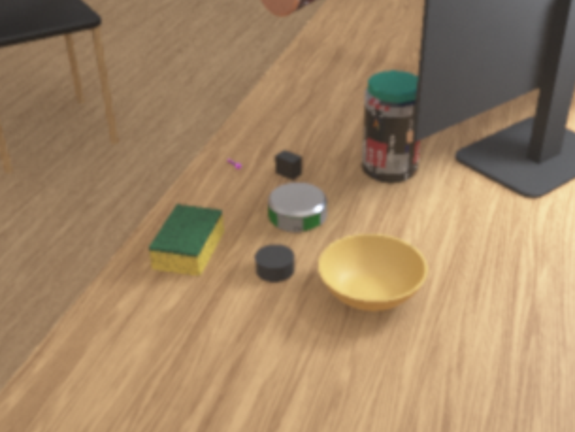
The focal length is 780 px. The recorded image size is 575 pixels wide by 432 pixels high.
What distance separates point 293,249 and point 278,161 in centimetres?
19.9

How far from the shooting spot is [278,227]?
110.1 cm

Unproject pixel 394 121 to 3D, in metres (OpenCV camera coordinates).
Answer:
(0.156, -0.137, 1.134)

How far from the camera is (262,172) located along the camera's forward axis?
4.050 feet

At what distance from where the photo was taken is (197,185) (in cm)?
120.6

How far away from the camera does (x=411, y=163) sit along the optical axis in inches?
46.67

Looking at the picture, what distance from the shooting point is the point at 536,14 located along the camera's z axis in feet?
3.542

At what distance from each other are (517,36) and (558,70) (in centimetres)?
10.2

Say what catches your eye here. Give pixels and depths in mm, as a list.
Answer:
- cap [274, 263]: 1003 mm
- sponge [187, 240]: 1024 mm
- bowl [372, 270]: 1015 mm

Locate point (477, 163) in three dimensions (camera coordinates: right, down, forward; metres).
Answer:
(0.301, -0.083, 1.227)

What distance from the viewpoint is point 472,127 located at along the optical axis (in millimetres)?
1346

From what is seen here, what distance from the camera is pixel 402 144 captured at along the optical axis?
45.53 inches

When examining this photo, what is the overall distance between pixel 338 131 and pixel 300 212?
307 millimetres

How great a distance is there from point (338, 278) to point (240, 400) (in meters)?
0.227

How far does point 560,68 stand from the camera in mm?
1133
